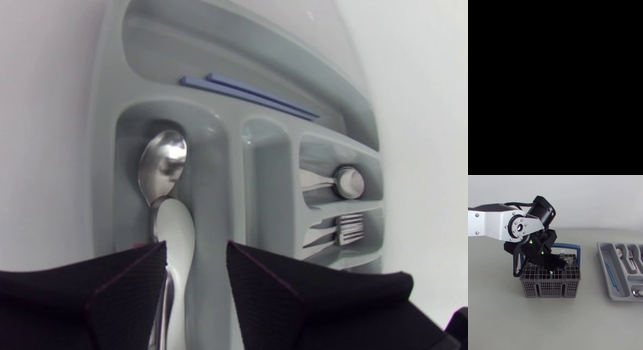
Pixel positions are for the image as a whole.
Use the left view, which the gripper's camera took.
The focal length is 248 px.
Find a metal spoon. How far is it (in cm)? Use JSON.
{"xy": [163, 162], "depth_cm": 13.0}
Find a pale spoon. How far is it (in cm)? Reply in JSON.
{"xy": [175, 232], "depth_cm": 13.3}
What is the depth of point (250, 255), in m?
0.080
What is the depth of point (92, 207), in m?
0.091
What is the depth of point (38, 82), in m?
0.105
